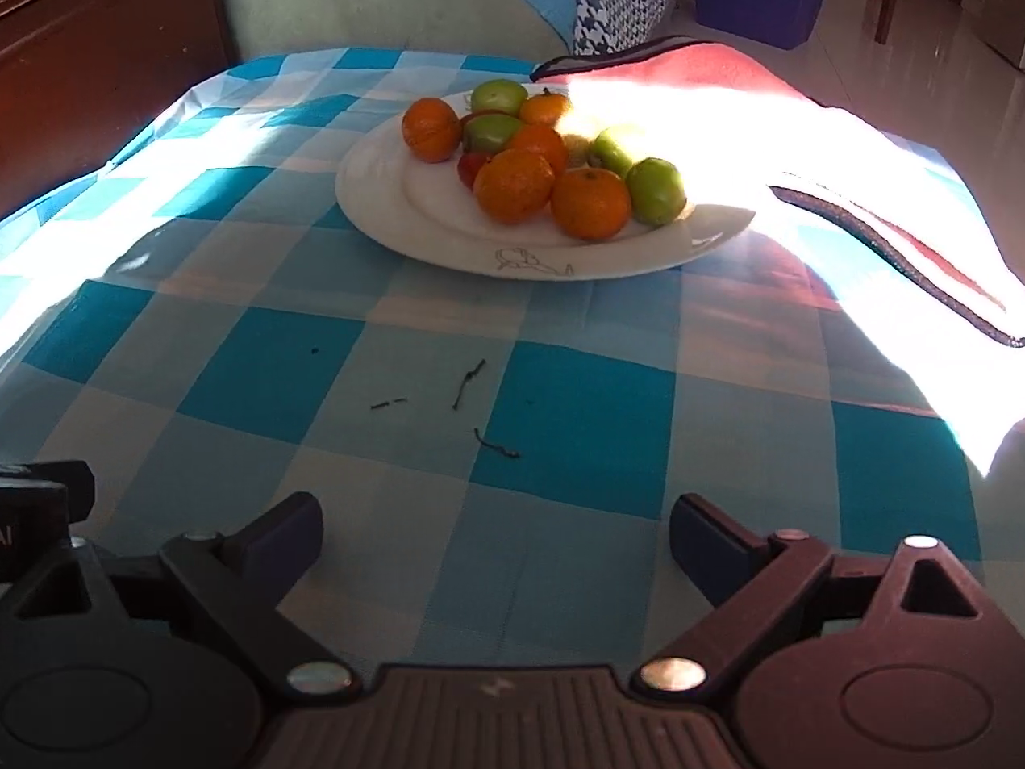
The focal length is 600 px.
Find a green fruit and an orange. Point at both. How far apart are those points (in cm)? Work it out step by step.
Green fruit: pixel (657, 190), depth ≈ 22.9 cm
Orange: pixel (514, 187), depth ≈ 23.3 cm
Difference in the image plane ≈ 5.8 cm
Depth difference = 23.3 − 22.9 = 0.4 cm
Straight-line distance = √(difference in the image plane² + depth difference²) = √(5.8² + 0.4²) = 5.8 cm
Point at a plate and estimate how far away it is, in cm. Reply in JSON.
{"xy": [411, 205], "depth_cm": 26.1}
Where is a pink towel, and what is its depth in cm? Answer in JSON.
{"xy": [711, 99], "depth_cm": 32.0}
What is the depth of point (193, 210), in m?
0.292
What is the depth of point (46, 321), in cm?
23.8
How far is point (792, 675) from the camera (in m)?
0.053
